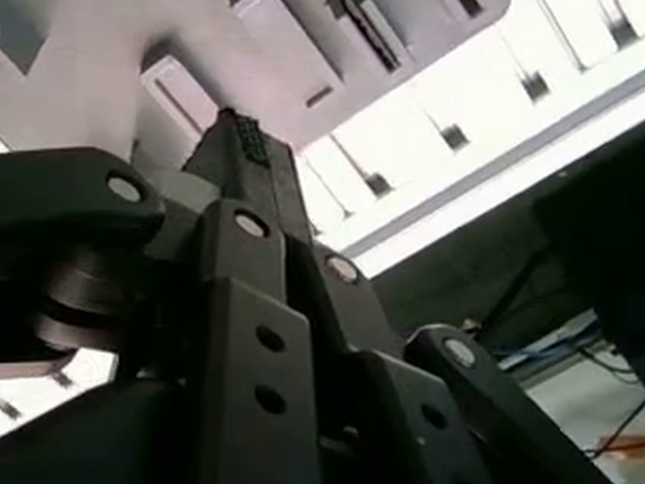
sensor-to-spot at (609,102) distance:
39.1 cm.
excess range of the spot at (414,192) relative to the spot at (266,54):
6.2 cm.
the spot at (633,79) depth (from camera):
38.5 cm.
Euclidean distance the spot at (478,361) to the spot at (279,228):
3.5 cm.
